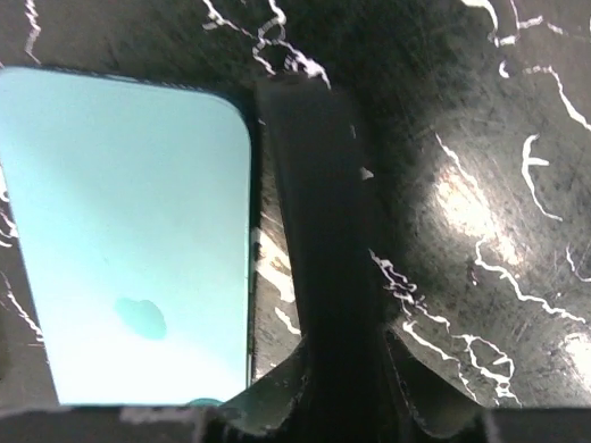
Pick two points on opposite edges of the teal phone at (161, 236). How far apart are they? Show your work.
True size ≈ 7.0 cm
Edges: (19, 236), (249, 236)
Size in pixels = 249 - 19 = 230 px
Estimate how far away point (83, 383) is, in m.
0.16
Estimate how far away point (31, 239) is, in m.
0.13
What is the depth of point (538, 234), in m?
0.14
